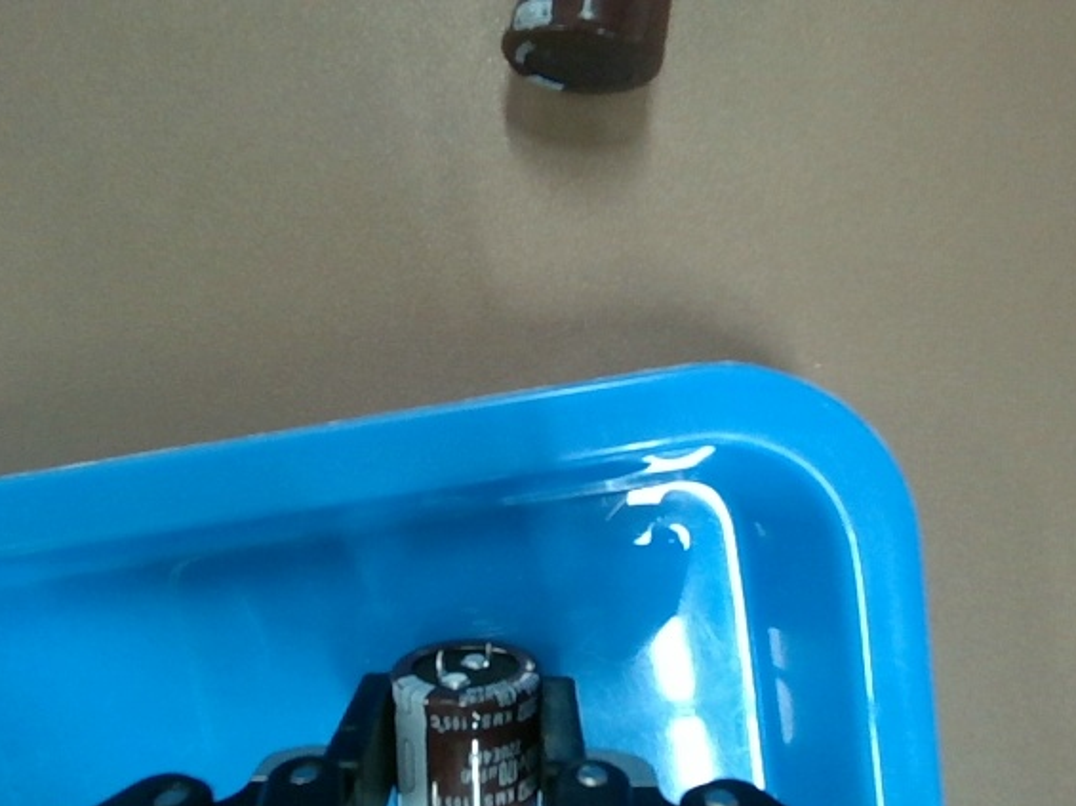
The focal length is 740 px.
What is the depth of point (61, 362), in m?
0.157
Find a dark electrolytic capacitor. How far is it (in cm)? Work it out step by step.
Location: (576, 46)
Endpoints: (503, 46), (663, 46)
Apparent size = 663 - 503 = 160 px
Real size ≈ 2.8 cm
Depth = focal length × real size / apparent size = 740 × 2.8 / 160 = 12.9 cm
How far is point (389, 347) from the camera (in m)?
0.156
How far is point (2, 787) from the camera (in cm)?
16.7
